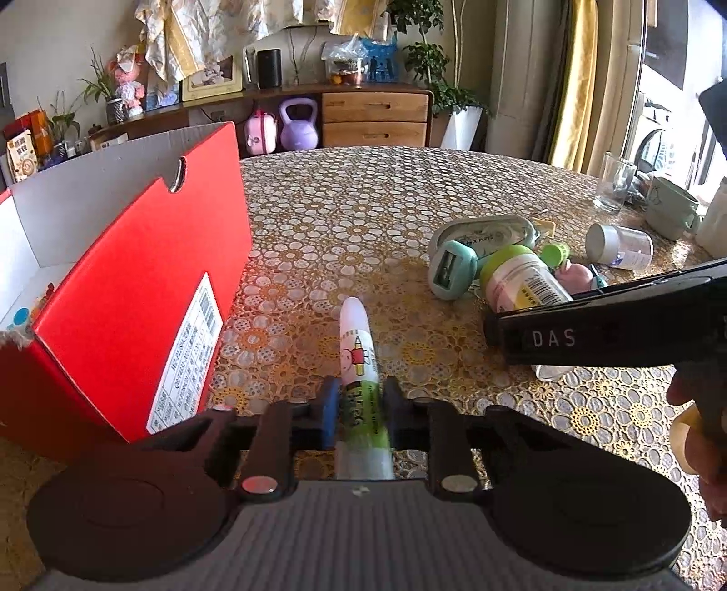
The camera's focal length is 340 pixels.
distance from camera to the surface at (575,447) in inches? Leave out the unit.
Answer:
2.5
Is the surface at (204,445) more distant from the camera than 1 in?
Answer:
Yes.
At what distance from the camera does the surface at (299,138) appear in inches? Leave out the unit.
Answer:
55.6
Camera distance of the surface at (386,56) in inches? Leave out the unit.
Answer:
56.8
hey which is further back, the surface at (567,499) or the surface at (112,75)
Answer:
surface at (112,75)
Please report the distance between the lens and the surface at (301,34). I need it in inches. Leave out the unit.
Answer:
52.5
